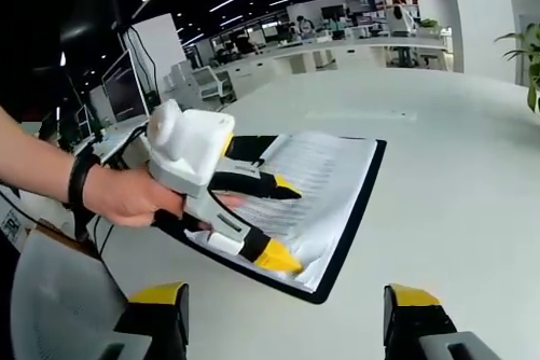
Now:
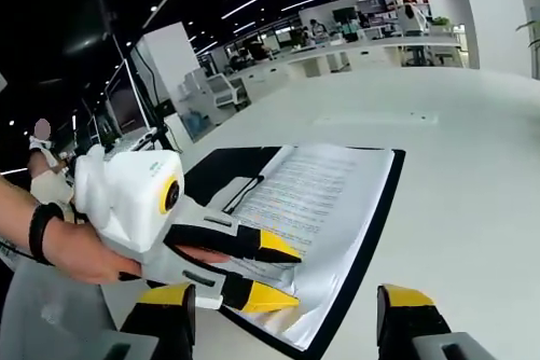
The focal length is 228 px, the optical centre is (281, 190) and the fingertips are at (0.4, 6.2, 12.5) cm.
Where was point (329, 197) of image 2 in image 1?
[322, 175]
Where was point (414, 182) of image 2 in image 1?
[395, 170]
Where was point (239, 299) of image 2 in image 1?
[257, 249]
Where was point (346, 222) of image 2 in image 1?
[337, 194]
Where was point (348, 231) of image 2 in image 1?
[340, 200]
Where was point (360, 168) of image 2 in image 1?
[347, 154]
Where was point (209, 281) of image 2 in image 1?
[237, 227]
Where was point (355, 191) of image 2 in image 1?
[343, 171]
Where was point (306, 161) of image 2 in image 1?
[301, 146]
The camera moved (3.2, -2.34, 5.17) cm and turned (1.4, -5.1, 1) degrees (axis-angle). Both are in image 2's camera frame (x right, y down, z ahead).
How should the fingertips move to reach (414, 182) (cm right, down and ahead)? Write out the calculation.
In image 1: (395, 170)
Lens distortion: too large to triangulate
Depth by eye ~ 26.0 cm
Right of the camera ~ 17.2 cm
Down from the camera ~ -1.0 cm
Offset = (right, down, depth) - fingertips = (17.2, -1.0, 26.0) - (0.4, 6.2, 12.5) = (16.8, -7.2, 13.5) cm
Between the fingers? no
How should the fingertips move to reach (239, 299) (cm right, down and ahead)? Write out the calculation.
In image 1: (257, 249)
Lens distortion: too large to triangulate
Depth by eye ~ 16.0 cm
Right of the camera ~ -3.2 cm
Down from the camera ~ 8.4 cm
Offset = (right, down, depth) - fingertips = (-3.2, 8.4, 16.0) - (0.4, 6.2, 12.5) = (-3.6, 2.2, 3.5) cm
Between the fingers? no
